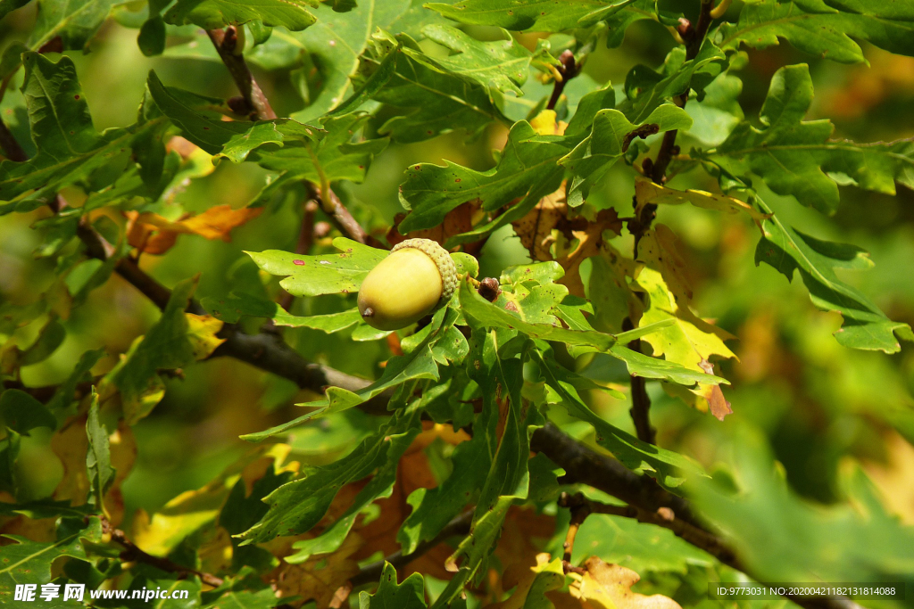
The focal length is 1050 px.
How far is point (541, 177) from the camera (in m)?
0.260
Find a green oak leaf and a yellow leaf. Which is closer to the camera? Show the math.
Green oak leaf: pixel (331, 479), depth ≈ 25.4 cm
Yellow leaf: pixel (198, 224), depth ≈ 33.0 cm
Compare the depths: 25.4 < 33.0
Closer: green oak leaf
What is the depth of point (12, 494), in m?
0.302
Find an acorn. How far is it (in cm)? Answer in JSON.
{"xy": [407, 284], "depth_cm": 23.8}
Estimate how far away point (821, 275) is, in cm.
27.6
